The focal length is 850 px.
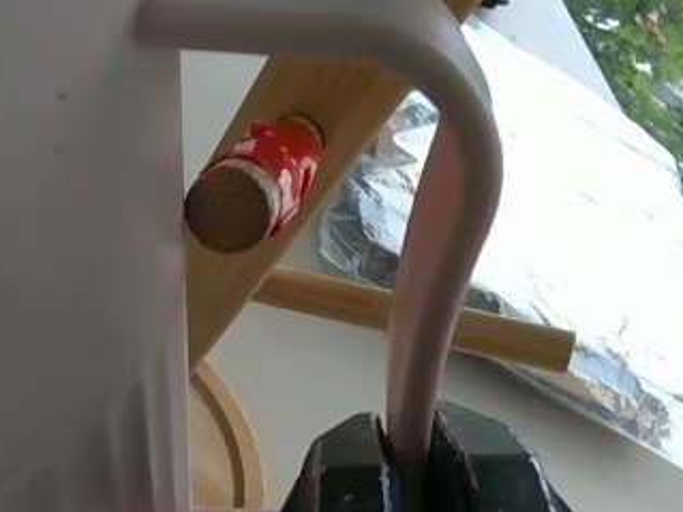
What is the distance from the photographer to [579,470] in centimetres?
34.3

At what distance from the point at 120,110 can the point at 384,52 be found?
22 mm

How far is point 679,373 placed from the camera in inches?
14.95

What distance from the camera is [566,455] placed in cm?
34.4

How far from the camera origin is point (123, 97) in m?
0.068

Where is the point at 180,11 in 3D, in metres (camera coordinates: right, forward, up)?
(-0.012, 0.067, 0.019)

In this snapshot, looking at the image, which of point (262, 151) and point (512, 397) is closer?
point (262, 151)

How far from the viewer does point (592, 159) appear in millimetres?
471

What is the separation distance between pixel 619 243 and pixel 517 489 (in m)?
0.372

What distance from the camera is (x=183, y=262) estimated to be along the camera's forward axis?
8.6cm

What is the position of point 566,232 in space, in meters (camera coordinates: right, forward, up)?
(0.106, 0.405, 0.011)

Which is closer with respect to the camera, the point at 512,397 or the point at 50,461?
the point at 50,461

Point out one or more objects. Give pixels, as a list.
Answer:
- red-tipped peg (253, 185)

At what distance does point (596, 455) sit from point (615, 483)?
1.4 centimetres

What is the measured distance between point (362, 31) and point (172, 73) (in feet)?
0.059

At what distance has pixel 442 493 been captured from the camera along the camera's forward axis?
0.080 metres

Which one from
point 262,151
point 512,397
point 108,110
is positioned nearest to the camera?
point 108,110

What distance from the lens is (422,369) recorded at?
0.082m
